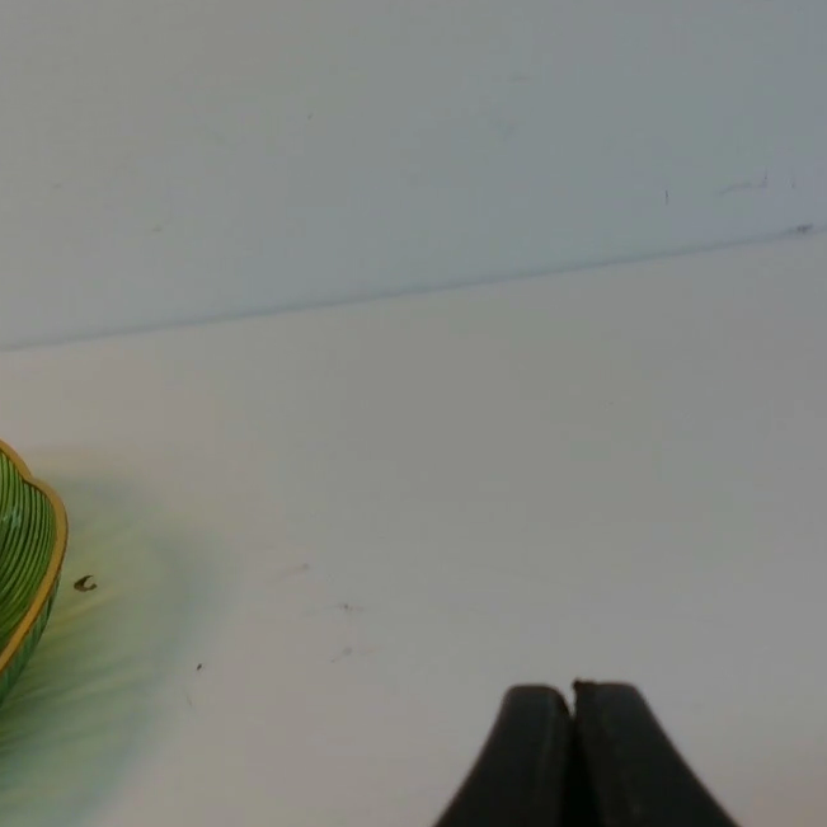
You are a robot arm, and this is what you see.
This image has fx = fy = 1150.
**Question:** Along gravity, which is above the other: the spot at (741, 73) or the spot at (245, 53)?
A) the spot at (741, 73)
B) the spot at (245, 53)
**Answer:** B

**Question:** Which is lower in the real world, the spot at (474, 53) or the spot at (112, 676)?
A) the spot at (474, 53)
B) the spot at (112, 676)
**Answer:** B

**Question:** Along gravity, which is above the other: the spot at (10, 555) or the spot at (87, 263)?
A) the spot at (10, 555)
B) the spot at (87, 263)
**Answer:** B

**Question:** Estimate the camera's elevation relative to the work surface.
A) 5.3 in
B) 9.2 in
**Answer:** B

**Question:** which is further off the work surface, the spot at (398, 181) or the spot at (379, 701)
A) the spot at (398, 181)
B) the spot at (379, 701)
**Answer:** A

